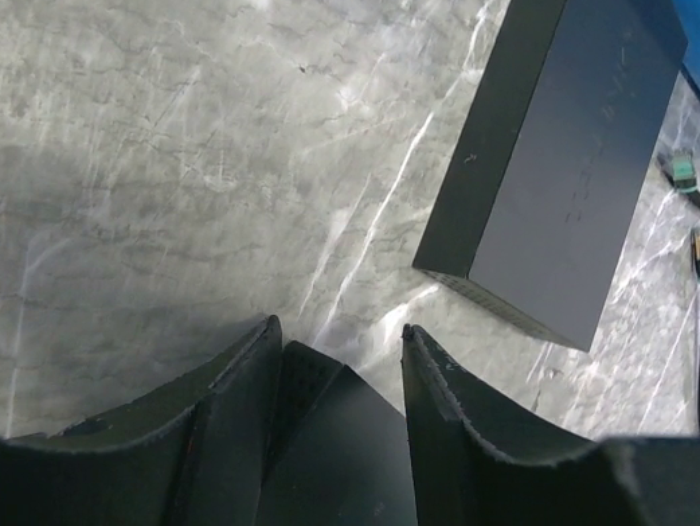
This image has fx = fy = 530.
Question: How much is the distance from the spot at pixel [238, 184] to the spot at pixel [57, 32]?
a: 2.0 inches
b: 3.8 inches
Answer: a: 2.0 inches

Question: So how far is the spot at pixel [182, 38] from the spot at pixel [504, 81]?
a: 2.3 inches
b: 4.5 inches
Answer: b: 4.5 inches

Question: farther from camera: the spot at pixel [473, 464] or the spot at pixel [57, 32]?
a: the spot at pixel [473, 464]
b: the spot at pixel [57, 32]
Answer: b: the spot at pixel [57, 32]

Question: depth of the spot at pixel [238, 184]
a: 3.7 inches
b: 5.5 inches
Answer: b: 5.5 inches

Question: Give the 3D distance separating the spot at pixel [175, 71] and the spot at pixel [473, 464].
a: 6.4 inches
b: 9.3 inches
c: 13.5 inches
d: 4.4 inches
Answer: d: 4.4 inches

